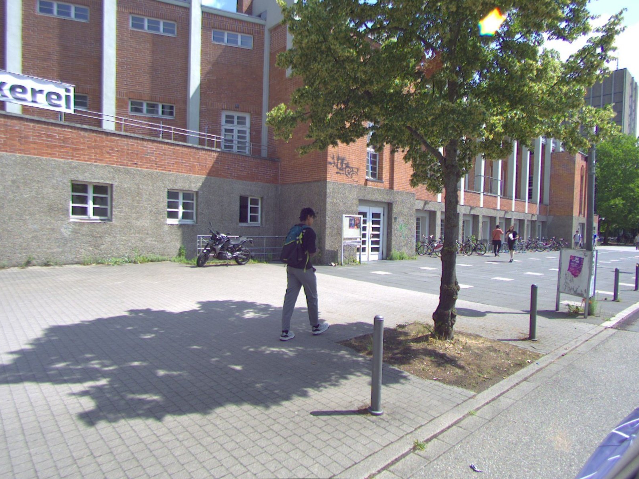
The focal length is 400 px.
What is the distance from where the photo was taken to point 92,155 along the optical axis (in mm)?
11926

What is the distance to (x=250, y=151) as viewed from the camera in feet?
56.6

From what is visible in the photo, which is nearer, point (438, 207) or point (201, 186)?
point (201, 186)

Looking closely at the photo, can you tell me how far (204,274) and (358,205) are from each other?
7495 millimetres

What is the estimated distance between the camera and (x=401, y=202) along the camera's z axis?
18.2m

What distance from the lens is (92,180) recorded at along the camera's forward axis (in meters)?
11.9

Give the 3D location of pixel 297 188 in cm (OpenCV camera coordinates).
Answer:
(-92, -200, 1613)

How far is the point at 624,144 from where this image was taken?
213ft

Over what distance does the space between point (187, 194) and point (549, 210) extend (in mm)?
35112

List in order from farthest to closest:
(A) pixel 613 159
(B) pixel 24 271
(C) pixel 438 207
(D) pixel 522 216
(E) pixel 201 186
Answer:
(A) pixel 613 159, (D) pixel 522 216, (C) pixel 438 207, (E) pixel 201 186, (B) pixel 24 271

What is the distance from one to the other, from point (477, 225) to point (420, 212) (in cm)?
712

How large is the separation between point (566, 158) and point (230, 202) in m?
35.5

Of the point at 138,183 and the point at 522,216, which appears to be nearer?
the point at 138,183

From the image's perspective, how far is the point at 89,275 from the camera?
983 centimetres

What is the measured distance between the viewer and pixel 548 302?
903 centimetres

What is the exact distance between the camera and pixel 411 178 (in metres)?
6.32

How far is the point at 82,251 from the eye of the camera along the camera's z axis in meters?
11.8

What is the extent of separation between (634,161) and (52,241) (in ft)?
258

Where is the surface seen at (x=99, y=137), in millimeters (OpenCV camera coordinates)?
(-6830, -3027, 12019)

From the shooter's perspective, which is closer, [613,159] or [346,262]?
[346,262]

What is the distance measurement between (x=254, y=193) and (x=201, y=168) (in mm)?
2449

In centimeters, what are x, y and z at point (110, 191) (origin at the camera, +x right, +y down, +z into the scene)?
(-673, -148, 1249)

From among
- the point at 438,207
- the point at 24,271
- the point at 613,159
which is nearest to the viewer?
the point at 24,271
